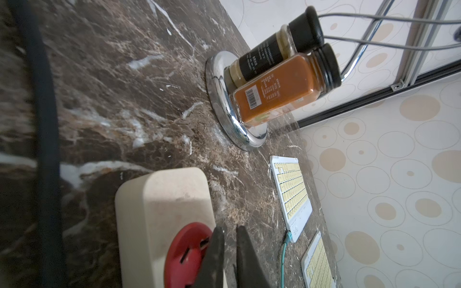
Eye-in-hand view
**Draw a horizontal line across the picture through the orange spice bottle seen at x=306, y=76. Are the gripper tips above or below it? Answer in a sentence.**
In the picture, the gripper tips are below the orange spice bottle seen at x=306, y=76.

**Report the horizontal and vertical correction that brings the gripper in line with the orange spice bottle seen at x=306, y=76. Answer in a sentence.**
Aiming the tool tip at the orange spice bottle seen at x=306, y=76 without moving forward requires 75 mm to the right and 72 mm up.

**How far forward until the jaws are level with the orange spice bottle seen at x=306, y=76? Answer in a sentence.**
Along the gripper's pointing direction, the orange spice bottle seen at x=306, y=76 lies ahead of the fingertips by 104 mm.

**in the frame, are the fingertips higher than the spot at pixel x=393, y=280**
Yes.

